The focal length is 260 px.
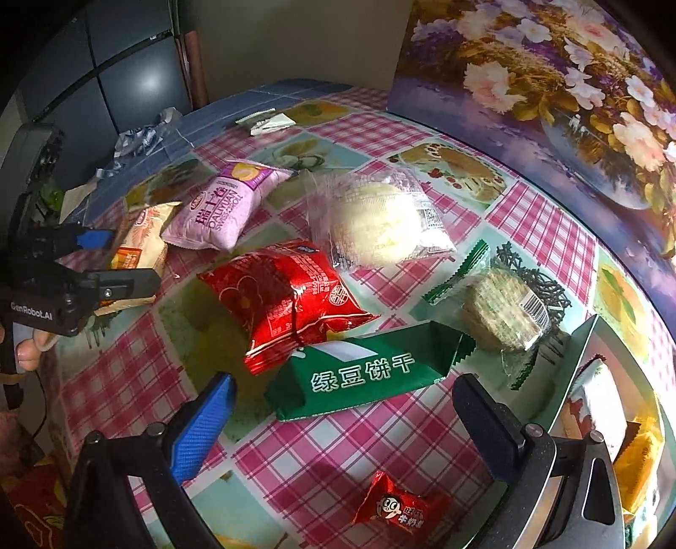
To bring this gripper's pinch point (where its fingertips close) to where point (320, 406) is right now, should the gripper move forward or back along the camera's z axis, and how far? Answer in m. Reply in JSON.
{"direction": "back", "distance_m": 0.042}

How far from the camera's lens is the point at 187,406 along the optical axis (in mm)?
77

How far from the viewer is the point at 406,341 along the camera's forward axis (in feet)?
0.320

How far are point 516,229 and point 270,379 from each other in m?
0.226

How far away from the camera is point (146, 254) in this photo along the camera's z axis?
149mm

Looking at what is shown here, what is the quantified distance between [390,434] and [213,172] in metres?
0.303

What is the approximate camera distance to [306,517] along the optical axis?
3.65 inches

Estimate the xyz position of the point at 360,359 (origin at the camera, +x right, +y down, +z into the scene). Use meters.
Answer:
(0.007, 0.023, 0.095)

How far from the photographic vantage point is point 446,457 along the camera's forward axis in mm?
106

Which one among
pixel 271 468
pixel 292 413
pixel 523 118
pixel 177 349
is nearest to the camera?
pixel 292 413

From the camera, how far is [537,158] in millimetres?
211

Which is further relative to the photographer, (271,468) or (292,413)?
(271,468)

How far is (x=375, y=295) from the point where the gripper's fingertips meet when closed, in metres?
0.051

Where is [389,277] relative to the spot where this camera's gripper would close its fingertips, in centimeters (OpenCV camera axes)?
(2.9, -5.0, 3.5)

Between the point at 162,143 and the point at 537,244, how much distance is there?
1.923 feet

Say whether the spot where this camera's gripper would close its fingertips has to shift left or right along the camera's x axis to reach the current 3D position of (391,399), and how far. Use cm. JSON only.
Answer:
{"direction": "right", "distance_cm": 2.4}

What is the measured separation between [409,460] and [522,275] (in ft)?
0.502

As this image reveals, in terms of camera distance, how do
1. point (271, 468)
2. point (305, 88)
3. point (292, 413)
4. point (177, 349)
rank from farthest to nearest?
point (305, 88), point (177, 349), point (271, 468), point (292, 413)

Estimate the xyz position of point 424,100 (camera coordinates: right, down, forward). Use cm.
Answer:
(11.7, -28.0, 27.6)

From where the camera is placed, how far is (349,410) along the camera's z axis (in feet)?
0.403

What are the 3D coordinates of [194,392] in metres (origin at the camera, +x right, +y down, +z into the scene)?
(-0.085, 0.055, 0.126)

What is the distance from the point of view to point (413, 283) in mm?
161

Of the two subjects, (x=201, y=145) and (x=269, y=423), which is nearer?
(x=269, y=423)

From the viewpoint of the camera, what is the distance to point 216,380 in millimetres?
96

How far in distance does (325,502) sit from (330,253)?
0.464 ft

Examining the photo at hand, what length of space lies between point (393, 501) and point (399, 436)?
0.116 feet

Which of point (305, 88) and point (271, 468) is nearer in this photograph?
point (271, 468)
